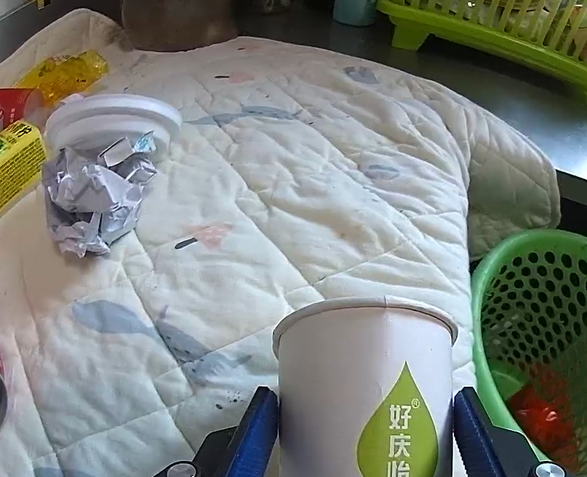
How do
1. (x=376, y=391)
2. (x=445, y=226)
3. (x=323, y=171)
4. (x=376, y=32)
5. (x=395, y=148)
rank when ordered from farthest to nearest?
(x=376, y=32)
(x=395, y=148)
(x=323, y=171)
(x=445, y=226)
(x=376, y=391)

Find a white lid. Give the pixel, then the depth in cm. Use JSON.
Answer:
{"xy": [113, 119], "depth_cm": 20.3}

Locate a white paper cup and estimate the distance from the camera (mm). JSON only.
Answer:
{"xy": [366, 445], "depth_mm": 91}

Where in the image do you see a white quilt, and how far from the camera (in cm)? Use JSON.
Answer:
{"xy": [299, 170], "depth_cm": 26.2}

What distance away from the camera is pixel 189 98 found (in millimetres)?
339

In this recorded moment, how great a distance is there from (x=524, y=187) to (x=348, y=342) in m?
0.31

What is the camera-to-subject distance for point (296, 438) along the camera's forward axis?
103 millimetres

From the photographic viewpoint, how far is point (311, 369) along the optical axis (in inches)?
4.24

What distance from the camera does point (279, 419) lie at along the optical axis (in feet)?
0.38

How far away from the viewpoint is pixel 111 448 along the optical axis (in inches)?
5.59

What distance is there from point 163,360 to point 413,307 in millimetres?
121

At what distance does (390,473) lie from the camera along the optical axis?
0.283 ft

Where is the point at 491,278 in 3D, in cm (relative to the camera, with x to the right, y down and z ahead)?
(16.6, 3.1, 30.2)

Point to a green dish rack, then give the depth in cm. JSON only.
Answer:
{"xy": [510, 23], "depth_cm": 41.1}

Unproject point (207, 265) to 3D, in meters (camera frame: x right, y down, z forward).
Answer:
(-0.046, 0.013, 0.208)

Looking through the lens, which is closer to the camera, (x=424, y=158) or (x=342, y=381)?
(x=342, y=381)

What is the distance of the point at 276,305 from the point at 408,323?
0.10 meters

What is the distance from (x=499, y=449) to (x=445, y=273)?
0.472 feet

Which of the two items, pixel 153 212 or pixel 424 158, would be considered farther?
pixel 424 158

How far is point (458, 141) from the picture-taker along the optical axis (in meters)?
0.31

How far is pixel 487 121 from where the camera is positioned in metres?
0.33

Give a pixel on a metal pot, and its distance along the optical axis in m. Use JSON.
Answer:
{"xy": [184, 10], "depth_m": 0.395}
